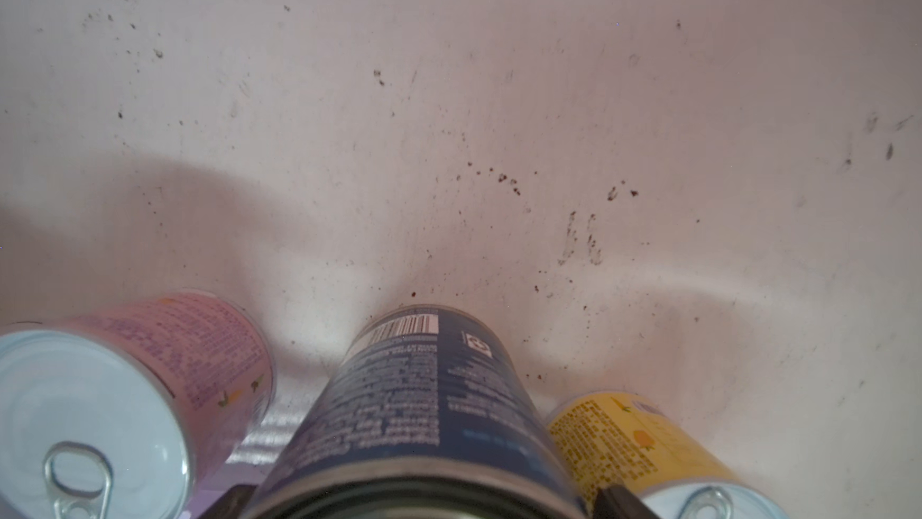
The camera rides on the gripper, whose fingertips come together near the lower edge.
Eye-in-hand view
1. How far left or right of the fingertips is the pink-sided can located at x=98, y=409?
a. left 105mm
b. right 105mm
a.
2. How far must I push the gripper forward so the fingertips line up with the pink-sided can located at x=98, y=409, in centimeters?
2.1cm
